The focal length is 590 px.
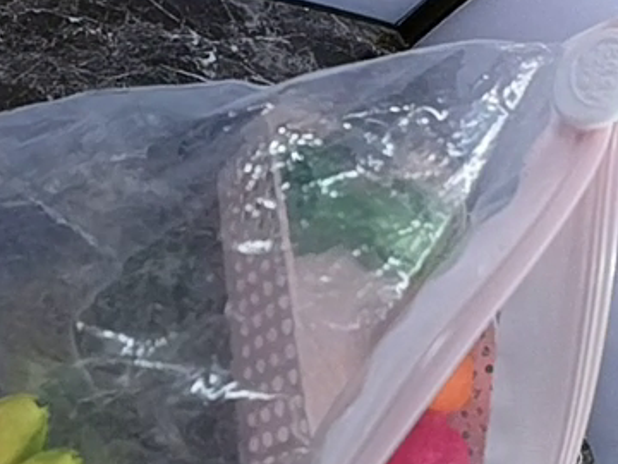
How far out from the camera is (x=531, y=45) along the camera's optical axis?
0.746m

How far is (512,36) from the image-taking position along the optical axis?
762 mm

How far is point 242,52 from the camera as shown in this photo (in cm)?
54.6

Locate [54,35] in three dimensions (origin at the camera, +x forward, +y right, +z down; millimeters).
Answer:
(411, -194, -156)

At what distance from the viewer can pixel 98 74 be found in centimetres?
42.0

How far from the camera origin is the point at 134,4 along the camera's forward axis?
1.582 ft

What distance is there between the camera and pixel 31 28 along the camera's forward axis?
400 mm

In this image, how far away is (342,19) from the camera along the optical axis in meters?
0.707

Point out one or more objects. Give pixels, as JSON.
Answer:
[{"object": "white slider", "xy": [599, 71]}, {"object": "zipper", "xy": [469, 318]}]

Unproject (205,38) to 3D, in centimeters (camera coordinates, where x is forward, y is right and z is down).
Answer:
(52.0, -9.2, -17.9)

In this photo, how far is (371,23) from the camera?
2.505 ft
